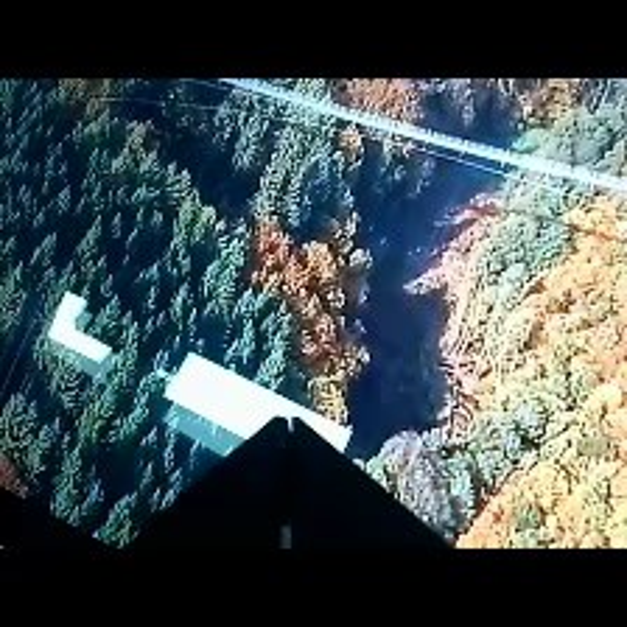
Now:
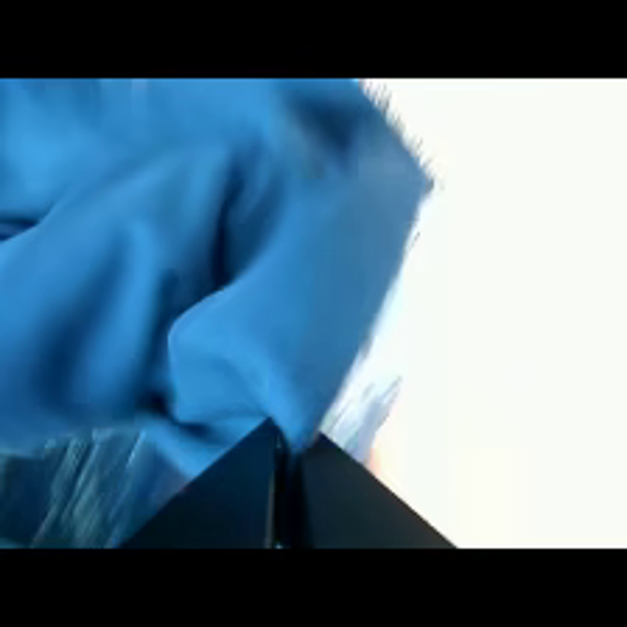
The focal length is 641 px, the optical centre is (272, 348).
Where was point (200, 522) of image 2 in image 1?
on the gripper
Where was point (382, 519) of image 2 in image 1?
on the gripper
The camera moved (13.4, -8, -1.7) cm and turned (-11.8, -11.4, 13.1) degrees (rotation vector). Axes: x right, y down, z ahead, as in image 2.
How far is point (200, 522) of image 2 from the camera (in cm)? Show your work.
Match in image 1: it moves with the camera, so can't triangulate
Depth by eye ≈ 12.8 cm
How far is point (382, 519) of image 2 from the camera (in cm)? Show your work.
Match in image 1: it moves with the camera, so can't triangulate
Depth by eye ≈ 12.9 cm
